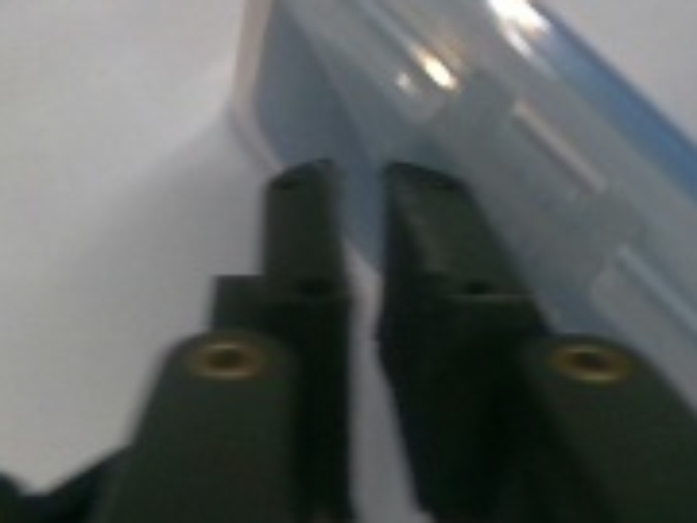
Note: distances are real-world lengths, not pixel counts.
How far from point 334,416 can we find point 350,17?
0.05 meters

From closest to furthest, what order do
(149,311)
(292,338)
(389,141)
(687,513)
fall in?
(687,513)
(292,338)
(389,141)
(149,311)

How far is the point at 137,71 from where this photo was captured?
154 mm

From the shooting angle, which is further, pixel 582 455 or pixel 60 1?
pixel 60 1

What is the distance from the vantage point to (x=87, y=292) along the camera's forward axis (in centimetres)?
13.2

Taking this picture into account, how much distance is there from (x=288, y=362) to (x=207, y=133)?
8.5cm

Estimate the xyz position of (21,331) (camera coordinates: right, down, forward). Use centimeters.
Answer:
(-5.1, 1.1, 12.7)

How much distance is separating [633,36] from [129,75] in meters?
0.11

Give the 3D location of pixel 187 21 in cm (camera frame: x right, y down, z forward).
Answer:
(-3.1, -4.7, 16.1)

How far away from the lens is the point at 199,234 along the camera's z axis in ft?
0.47

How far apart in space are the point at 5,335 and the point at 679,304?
0.310 feet

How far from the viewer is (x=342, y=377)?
0.09 m

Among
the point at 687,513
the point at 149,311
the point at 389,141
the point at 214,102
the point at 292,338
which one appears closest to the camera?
the point at 687,513

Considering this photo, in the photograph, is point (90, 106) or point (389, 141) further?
point (90, 106)

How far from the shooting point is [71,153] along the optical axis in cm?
14.3

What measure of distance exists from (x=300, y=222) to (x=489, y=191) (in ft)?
0.08

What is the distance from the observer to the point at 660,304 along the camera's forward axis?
94 mm

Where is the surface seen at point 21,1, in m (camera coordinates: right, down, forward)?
(-0.062, -0.049, 0.154)

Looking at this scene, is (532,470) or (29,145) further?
(29,145)

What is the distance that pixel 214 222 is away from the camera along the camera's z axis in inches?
5.67

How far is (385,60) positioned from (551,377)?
46 mm

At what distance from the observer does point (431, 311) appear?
0.08 m

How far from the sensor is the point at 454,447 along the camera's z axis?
8.4 cm
